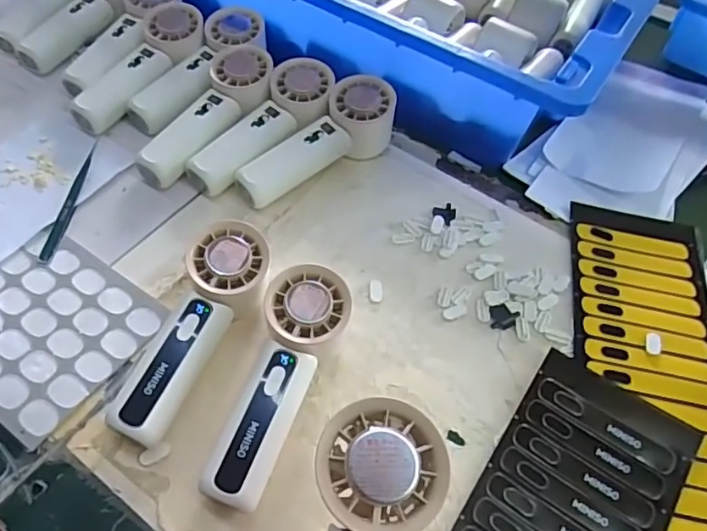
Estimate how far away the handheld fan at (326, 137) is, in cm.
48.8
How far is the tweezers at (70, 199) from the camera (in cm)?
47.1
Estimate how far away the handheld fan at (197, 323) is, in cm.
38.7
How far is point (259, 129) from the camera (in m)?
0.476
